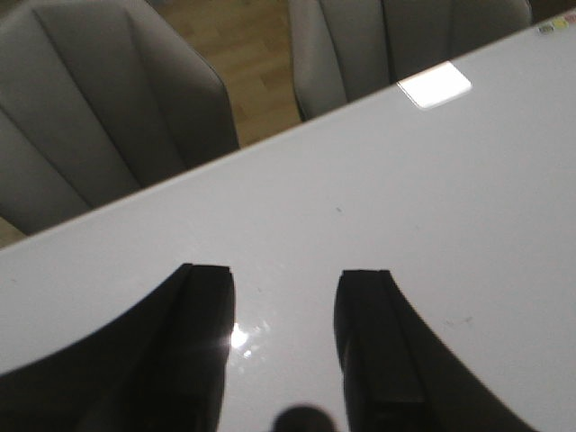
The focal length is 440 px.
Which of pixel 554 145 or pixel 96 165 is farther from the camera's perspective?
pixel 96 165

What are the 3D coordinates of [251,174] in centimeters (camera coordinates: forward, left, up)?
(71.6, 6.0, 3.6)

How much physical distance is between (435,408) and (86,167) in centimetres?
97.2

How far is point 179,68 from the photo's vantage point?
2.761 feet

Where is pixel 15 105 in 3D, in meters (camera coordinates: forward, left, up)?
(0.811, 0.498, 0.165)

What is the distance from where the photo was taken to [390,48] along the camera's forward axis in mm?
928

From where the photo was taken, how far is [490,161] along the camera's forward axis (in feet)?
2.17

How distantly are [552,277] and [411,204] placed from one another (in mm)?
192

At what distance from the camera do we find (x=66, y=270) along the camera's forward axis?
25.94 inches

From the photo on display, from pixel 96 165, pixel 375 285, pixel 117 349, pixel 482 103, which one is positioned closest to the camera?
pixel 117 349

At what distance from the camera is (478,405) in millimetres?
69

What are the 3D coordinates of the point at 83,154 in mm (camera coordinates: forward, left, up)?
(915, 423, 86)

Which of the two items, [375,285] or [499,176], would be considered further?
[499,176]

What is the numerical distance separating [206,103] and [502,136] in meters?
0.53

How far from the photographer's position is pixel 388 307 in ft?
0.32

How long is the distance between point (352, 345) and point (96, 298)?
61.3 centimetres

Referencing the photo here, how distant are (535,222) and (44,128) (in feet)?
2.80

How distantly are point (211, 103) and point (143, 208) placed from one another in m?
0.27

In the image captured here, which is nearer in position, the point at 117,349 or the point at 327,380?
the point at 117,349

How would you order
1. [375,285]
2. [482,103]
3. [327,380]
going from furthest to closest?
[482,103] → [327,380] → [375,285]

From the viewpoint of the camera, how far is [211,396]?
77mm

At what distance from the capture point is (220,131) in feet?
3.01

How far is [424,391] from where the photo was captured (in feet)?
0.24
